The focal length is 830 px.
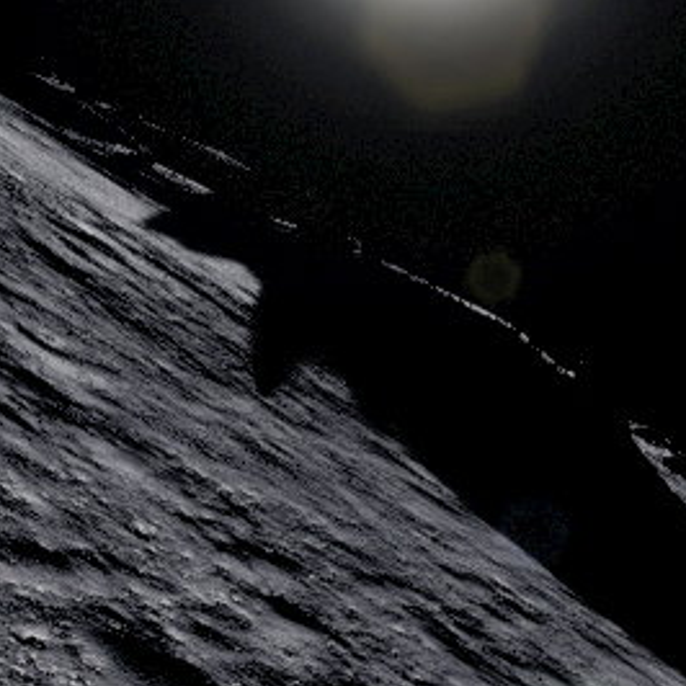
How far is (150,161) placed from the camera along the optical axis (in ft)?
136

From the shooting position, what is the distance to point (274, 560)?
884cm

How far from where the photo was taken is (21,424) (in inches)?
346

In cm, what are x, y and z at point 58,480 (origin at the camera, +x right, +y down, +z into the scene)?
(-245, 129, 805)

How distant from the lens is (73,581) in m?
6.63

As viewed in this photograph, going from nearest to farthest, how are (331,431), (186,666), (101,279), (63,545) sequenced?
(186,666) < (63,545) < (331,431) < (101,279)

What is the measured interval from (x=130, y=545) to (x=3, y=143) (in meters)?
20.3

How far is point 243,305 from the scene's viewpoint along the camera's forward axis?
895 inches

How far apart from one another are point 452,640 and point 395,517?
11.3 ft

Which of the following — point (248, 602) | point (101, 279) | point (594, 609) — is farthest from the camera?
point (101, 279)

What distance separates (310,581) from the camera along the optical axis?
8.82 metres

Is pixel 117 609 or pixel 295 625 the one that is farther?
pixel 295 625

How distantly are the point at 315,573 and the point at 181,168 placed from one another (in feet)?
142

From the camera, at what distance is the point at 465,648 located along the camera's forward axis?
9.26 meters

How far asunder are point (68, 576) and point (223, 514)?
2.73 m

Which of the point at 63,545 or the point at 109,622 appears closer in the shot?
the point at 109,622

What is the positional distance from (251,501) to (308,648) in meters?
2.87

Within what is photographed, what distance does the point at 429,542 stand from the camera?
40.4ft

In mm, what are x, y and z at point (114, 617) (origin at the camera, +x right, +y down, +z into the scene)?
(-1602, 2054, 6441)

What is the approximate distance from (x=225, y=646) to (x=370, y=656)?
5.59 feet

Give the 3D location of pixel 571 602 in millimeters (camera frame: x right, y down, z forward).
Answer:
(3974, 4528, 13559)

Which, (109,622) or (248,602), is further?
(248,602)

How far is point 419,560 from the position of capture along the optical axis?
1130cm
